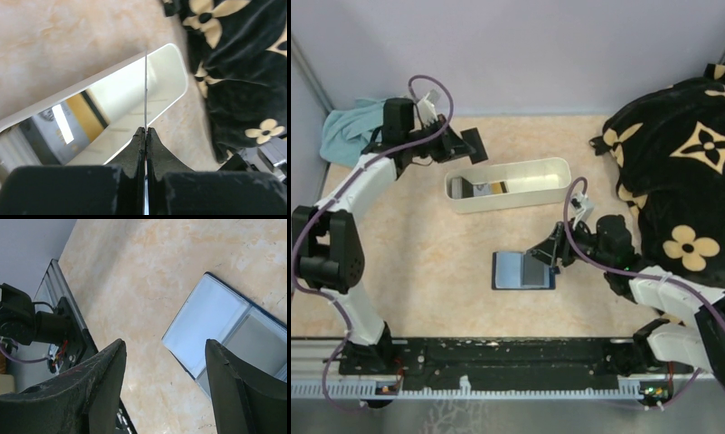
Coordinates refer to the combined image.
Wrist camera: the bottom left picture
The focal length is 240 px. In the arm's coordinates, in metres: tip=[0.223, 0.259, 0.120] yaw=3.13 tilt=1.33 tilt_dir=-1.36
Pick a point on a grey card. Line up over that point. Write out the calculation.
Grey card: pixel (260, 343)
Going straight down, the gripper lands at: (246, 364)
Offset right in the picture ≈ 0.022 m
Offset up in the picture ≈ 0.014 m
Picture right, in the arm's axes = (cos(yaw), sin(yaw)) = (cos(3.13), sin(3.13)) = (-1.000, 0.012)
Picture up, in the arm's axes = (-sin(yaw), cos(yaw)) = (-0.012, -1.000)
Move = offset right × picture right + offset up × picture up = 0.022 × (-1.000, 0.012) + 0.014 × (-0.012, -1.000) = (-0.022, -0.014) m
New position = tip + move = (0.223, 0.259) + (-0.022, -0.014) = (0.201, 0.245) m
Distance to move = √((-0.022)² + (-0.014)²) = 0.026 m
Lined up before the move (within 0.02 m)? 0.026 ≥ 0.02, so no
